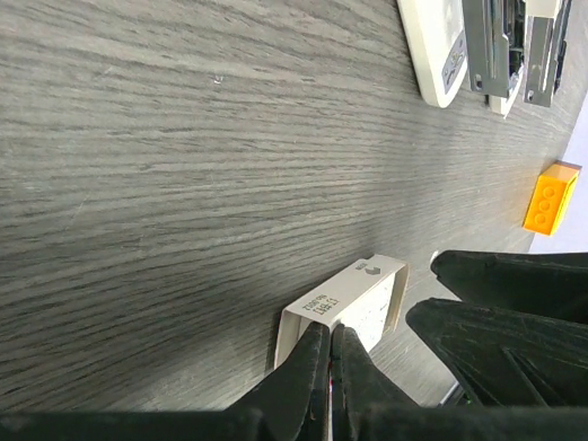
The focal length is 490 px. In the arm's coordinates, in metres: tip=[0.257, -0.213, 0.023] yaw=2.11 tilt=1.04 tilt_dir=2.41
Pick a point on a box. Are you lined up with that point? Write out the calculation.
Box: pixel (358, 299)
Spot straight below the gripper: (290, 316)
Gap right in the image: about 0.015 m
Gap up in the image: about 0.005 m
Image right, in the arm's axes = (cos(yaw), sin(yaw)) = (cos(2.11), sin(2.11)) = (-0.513, 0.858)
Image up, in the arm's axes = (-sin(yaw), cos(yaw)) = (-0.858, -0.513)
Move = gap right * image right + gap up * image up = 0.015 * (-0.513, 0.858) + 0.005 * (-0.858, -0.513) = (-0.012, 0.010) m
Target = tip + move = (0.257, -0.213) + (-0.012, 0.010) = (0.245, -0.203) m
Distance to move = sqrt((-0.012)^2 + 0.010^2) = 0.016 m
Lined up (within 0.02 m)? 0.016 < 0.02, so yes
